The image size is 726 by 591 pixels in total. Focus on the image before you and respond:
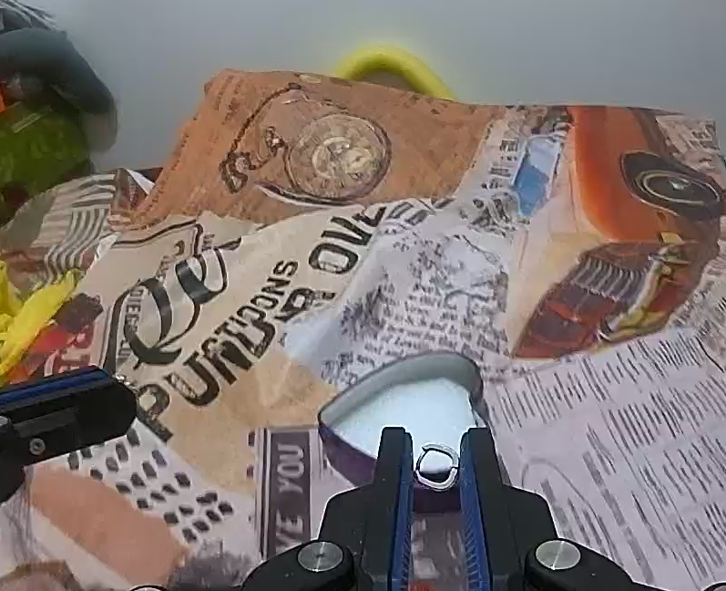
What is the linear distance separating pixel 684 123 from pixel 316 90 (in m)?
0.528

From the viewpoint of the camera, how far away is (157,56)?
152.7 cm

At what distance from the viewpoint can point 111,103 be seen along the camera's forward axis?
64.93 inches

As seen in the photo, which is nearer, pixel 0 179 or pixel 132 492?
pixel 132 492

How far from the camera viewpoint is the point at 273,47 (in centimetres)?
145.9

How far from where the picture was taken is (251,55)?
1.483 metres

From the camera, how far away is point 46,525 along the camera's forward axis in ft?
0.820

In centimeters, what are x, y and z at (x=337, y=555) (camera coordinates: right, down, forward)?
(-0.5, 3.9, 7.8)

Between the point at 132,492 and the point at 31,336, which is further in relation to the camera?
the point at 31,336

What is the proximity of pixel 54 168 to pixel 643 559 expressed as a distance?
1832 mm

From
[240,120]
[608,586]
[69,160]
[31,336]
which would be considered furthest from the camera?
[69,160]

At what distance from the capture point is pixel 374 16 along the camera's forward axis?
4.435ft

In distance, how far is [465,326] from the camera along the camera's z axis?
393 mm

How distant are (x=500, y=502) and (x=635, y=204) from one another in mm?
601

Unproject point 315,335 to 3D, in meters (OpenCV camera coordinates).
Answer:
(-0.033, 0.027, 0.386)

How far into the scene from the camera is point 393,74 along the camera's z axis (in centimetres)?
141.1

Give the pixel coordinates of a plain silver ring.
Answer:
(438, 465)

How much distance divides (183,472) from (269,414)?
0.241 ft
